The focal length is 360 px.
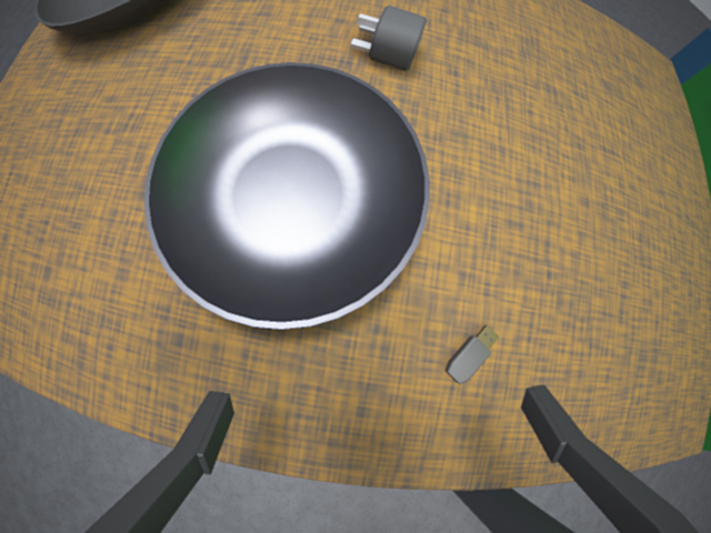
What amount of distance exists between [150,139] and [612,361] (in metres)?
0.40

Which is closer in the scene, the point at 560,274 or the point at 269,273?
the point at 269,273

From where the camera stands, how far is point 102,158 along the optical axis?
21.2 cm

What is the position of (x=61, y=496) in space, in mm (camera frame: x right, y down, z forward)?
(-1153, 905, 848)

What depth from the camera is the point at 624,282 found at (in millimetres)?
245

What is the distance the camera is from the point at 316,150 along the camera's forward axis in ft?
0.74

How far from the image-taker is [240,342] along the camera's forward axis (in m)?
0.20

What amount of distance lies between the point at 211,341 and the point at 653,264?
37.4 cm

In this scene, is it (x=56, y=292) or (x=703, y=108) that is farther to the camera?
(x=703, y=108)

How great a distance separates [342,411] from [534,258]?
0.557ft

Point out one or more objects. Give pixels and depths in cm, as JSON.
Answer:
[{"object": "plug", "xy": [392, 37], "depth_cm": 21.4}, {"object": "USB stick", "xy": [471, 355], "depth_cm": 21.0}, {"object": "bowl", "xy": [287, 194], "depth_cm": 21.9}]

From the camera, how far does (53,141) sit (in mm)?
209

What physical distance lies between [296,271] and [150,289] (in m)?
0.10

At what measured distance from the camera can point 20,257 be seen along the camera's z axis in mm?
191

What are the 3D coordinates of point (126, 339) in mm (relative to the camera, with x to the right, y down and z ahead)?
(-149, 47, 195)

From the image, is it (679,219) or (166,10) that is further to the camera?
(679,219)

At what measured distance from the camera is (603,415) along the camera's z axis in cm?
22.3

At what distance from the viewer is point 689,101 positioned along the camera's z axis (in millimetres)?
360
